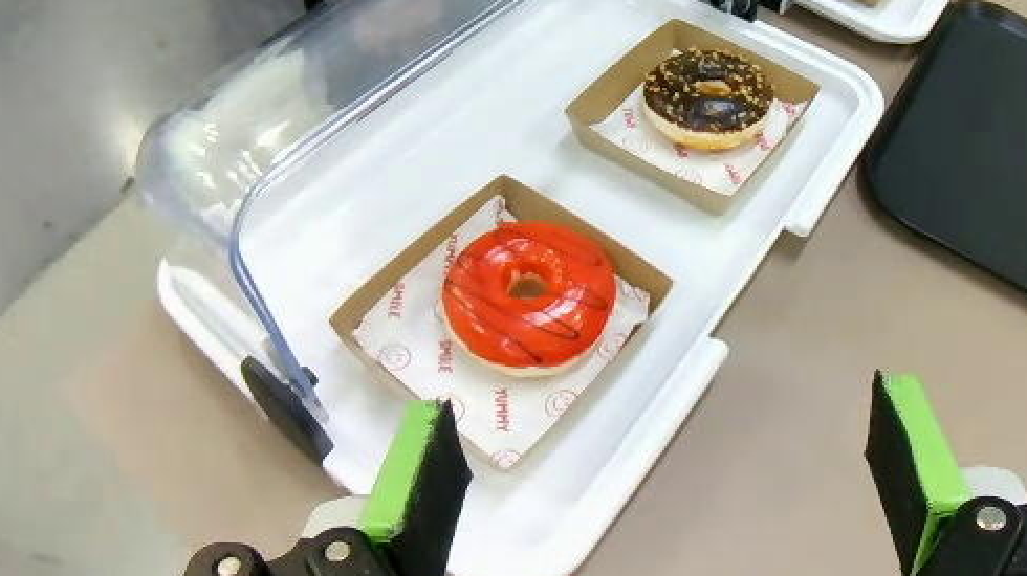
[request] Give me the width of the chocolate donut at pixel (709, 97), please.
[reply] The chocolate donut at pixel (709, 97): about 93 mm.
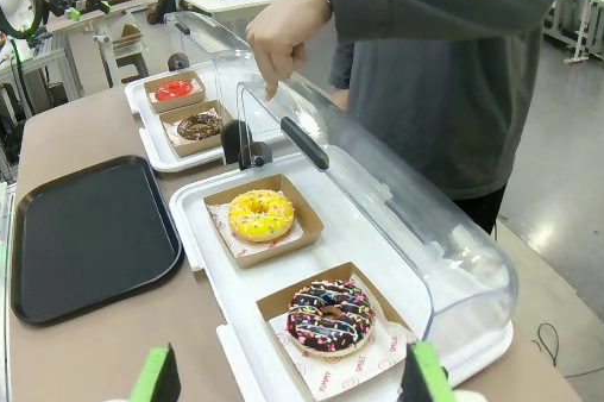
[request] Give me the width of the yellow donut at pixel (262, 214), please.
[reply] The yellow donut at pixel (262, 214): about 88 mm.
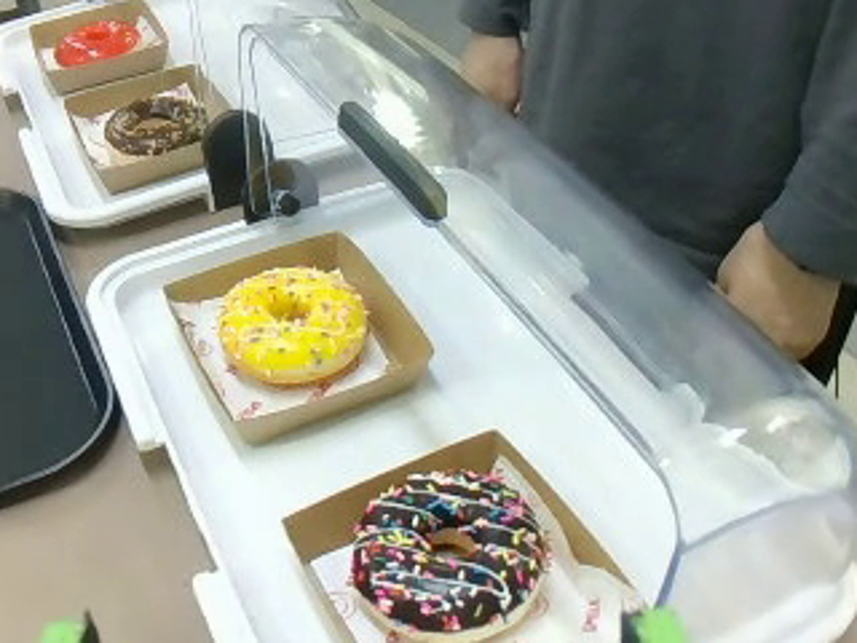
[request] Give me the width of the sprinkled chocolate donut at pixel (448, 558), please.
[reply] The sprinkled chocolate donut at pixel (448, 558): about 91 mm.
